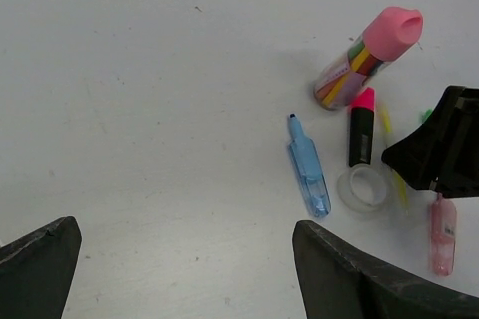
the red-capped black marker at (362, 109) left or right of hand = right
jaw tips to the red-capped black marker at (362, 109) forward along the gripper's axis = 269 mm
